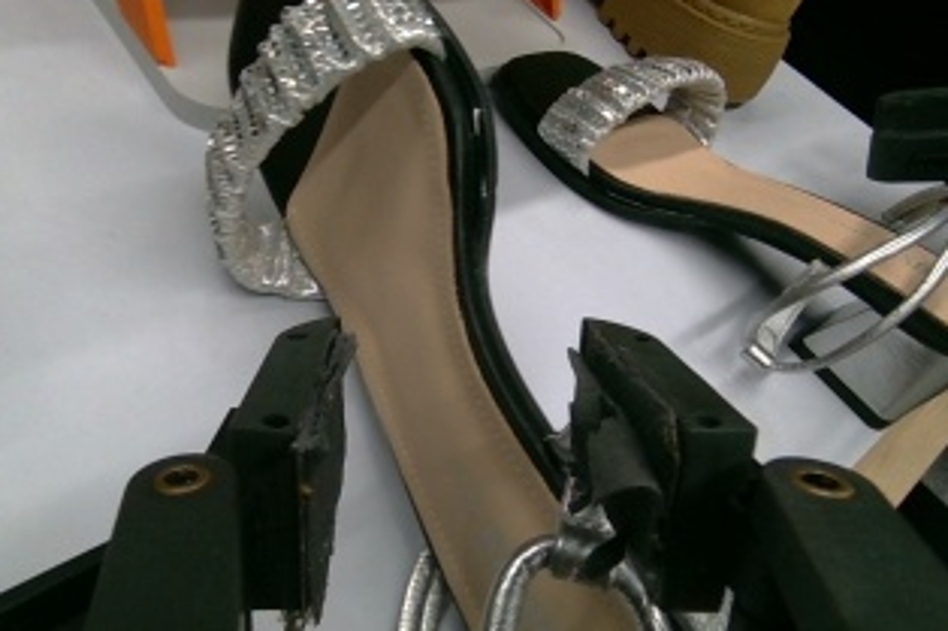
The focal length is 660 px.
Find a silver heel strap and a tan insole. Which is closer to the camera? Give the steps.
Silver heel strap: pixel (937, 209), depth ≈ 23.4 cm
Tan insole: pixel (369, 209), depth ≈ 19.5 cm
Depths: 19.5 < 23.4
Closer: tan insole
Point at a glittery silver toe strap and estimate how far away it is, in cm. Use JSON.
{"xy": [671, 80], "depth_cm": 29.6}
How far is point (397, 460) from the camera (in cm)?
18.3
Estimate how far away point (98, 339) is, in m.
0.194
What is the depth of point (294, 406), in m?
0.082
